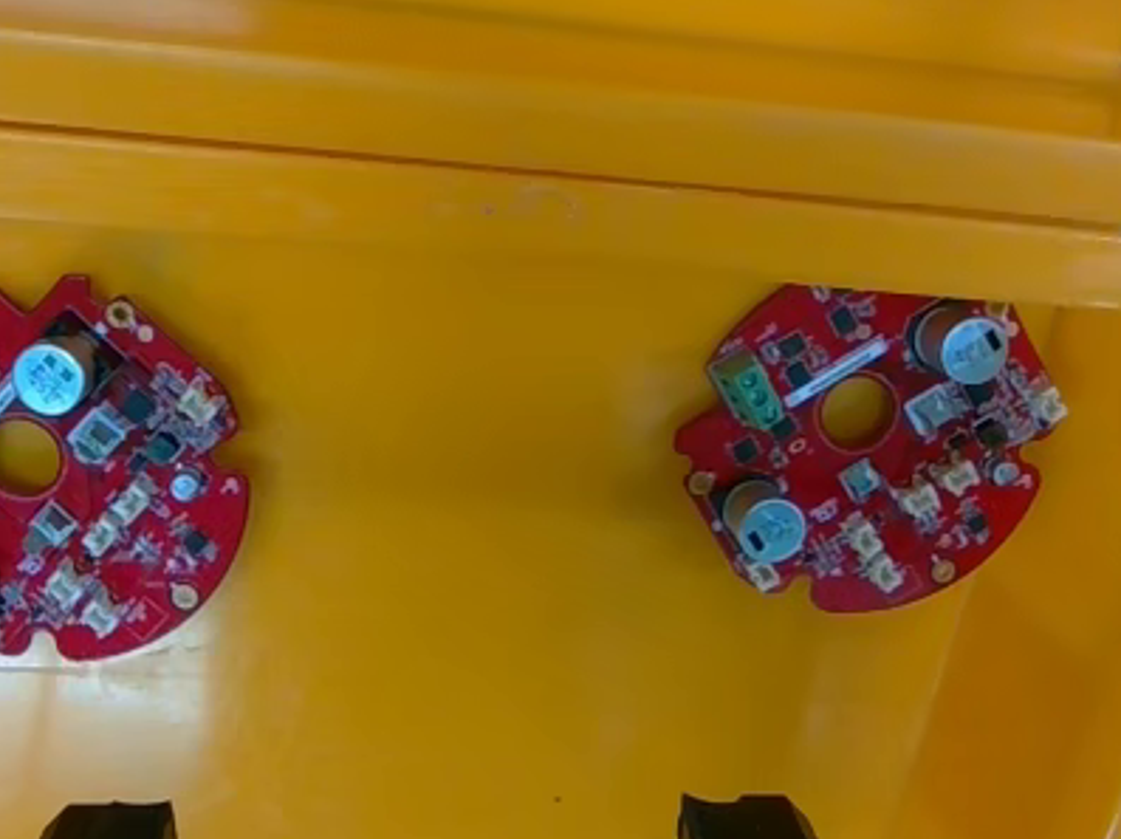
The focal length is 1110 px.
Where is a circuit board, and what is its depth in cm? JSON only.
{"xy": [944, 467], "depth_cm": 27.6}
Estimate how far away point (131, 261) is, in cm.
24.9
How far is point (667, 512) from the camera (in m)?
0.286
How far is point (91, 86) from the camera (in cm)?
17.4
